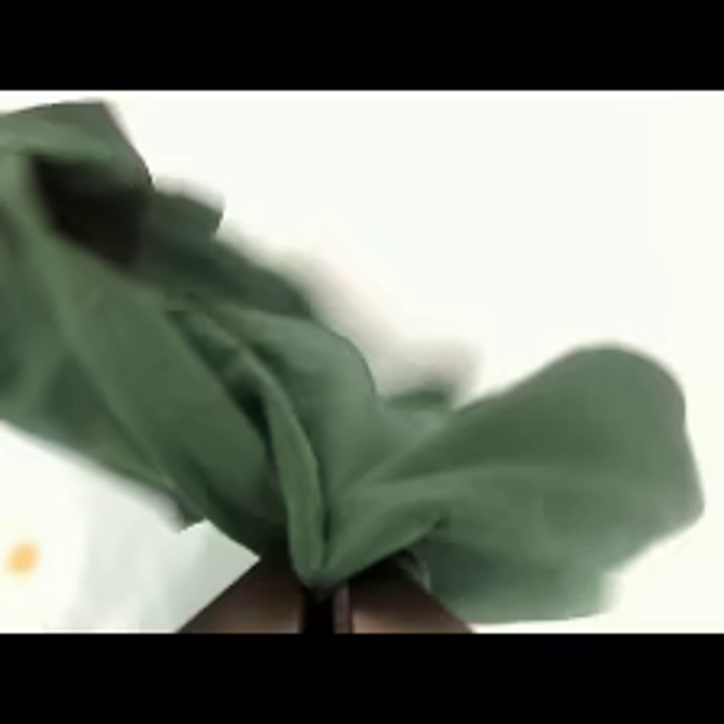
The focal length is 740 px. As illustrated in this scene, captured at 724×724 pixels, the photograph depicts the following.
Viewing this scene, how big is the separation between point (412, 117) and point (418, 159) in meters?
0.044

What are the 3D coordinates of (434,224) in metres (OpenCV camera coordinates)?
(0.099, -0.147, 0.612)

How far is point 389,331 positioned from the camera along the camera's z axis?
584mm

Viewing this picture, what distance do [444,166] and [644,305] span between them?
20.4 centimetres

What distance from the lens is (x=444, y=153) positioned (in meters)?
0.631

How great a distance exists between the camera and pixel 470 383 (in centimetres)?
55.5

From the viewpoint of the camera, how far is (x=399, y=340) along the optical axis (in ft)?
1.901

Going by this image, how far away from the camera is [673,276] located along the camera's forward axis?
1.771ft

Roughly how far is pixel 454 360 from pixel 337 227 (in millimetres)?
163

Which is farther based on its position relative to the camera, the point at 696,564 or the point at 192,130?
the point at 192,130

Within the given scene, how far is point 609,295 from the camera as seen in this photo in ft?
1.797

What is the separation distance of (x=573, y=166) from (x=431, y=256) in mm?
131

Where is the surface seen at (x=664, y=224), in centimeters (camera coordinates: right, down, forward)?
(26.1, -13.3, 55.5)

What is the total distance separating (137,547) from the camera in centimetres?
61.1

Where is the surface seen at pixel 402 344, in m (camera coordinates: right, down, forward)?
(0.069, -0.045, 0.578)

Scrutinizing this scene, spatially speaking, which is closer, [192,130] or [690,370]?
[690,370]

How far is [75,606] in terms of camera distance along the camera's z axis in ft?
2.013

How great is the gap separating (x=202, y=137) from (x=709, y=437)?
0.516m

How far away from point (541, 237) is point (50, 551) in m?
0.482

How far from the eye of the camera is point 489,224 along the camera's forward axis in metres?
0.597
